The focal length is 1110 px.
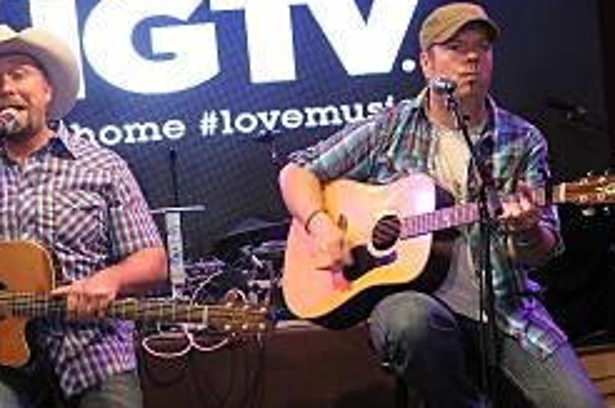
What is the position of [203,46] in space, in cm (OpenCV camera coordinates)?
(-65, -97, 697)

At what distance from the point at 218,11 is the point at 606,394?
3210 millimetres

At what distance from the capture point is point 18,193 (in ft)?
11.7

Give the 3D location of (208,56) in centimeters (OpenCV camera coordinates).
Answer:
(-62, -91, 698)

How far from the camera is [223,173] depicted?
7056 millimetres

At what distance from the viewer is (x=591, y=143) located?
728cm

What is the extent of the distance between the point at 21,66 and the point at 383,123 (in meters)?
1.29

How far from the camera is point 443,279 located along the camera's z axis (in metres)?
3.79

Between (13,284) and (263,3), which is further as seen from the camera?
(263,3)

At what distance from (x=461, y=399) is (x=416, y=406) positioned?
0.44 m

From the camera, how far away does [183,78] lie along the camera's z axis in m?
6.97

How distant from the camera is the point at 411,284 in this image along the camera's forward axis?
3.74 metres

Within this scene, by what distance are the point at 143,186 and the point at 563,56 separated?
275cm

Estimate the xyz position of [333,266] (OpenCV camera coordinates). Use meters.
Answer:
(0.09, 0.22, 3.92)

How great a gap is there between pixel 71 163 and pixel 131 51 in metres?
3.39

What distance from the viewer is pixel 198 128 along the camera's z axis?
701cm

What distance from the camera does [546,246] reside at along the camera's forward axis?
12.0 ft

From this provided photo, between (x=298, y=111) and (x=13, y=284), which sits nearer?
(x=13, y=284)

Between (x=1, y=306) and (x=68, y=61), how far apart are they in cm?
86

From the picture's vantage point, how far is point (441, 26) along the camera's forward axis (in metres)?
3.77
